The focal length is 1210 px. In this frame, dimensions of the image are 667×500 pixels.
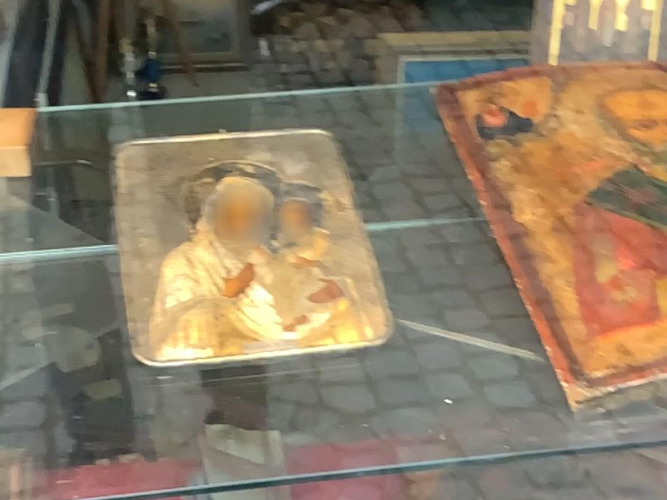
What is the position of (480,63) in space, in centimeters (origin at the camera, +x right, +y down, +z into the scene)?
(9, -12, 78)

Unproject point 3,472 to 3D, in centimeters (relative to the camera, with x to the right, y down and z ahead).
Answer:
(-24, 16, 86)

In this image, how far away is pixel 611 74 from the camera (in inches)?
30.8

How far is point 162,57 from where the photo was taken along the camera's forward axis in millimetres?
698

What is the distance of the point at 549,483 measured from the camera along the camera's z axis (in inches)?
37.7

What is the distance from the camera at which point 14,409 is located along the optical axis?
2.88 feet

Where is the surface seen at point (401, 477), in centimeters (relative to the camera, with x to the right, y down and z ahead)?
(5, 17, 92)

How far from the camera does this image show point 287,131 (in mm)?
742

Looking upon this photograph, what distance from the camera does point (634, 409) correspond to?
965 mm

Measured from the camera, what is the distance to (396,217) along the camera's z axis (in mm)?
793

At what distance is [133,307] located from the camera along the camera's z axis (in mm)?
810

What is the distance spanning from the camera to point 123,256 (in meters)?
0.77
